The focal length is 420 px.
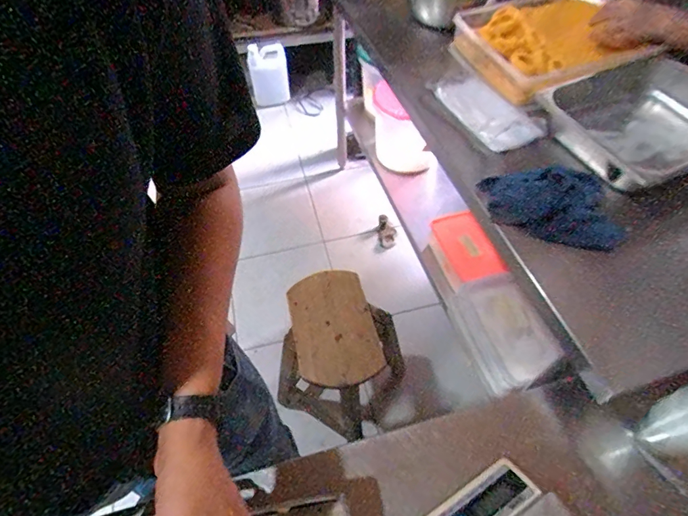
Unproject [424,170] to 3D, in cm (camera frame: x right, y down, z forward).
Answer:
(27.1, -29.2, 139.4)

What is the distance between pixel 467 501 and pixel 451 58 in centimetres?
87.0

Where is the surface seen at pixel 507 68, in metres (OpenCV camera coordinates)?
(0.311, -0.360, 0.790)

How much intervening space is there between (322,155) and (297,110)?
0.41 m

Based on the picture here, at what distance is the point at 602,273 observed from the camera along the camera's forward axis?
2.129 feet

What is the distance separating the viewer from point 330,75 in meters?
2.12

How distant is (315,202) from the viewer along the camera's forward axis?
1.86 metres

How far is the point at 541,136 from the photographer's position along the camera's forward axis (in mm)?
762

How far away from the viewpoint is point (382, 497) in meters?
0.52

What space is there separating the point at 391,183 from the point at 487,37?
0.61m

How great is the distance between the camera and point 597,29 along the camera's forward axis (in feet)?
2.83

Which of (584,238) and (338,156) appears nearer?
(584,238)

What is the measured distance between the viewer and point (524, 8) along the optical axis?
91.1 centimetres

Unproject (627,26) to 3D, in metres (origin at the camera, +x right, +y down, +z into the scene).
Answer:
(0.536, -0.436, 0.784)

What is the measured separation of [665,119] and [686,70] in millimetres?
111

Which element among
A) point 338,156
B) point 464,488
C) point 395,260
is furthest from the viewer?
point 338,156

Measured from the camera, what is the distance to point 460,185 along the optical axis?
2.358 feet

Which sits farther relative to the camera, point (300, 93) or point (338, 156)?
point (300, 93)

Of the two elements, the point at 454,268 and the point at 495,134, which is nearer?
the point at 495,134

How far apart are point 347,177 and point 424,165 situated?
53.4cm

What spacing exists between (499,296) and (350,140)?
1.02m

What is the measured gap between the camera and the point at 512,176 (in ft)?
2.28

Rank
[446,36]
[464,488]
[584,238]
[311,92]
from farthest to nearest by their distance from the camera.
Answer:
[311,92] → [446,36] → [584,238] → [464,488]
